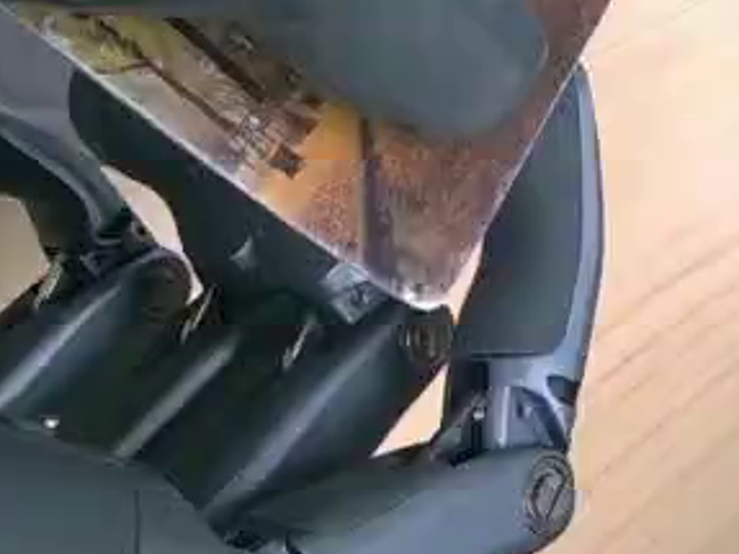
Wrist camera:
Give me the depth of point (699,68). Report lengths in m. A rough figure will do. approx. 0.27 m
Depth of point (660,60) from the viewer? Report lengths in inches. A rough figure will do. approx. 10 in
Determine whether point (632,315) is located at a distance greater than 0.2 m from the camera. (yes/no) yes
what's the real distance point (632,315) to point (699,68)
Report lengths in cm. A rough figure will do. approx. 7 cm
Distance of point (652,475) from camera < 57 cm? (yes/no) yes
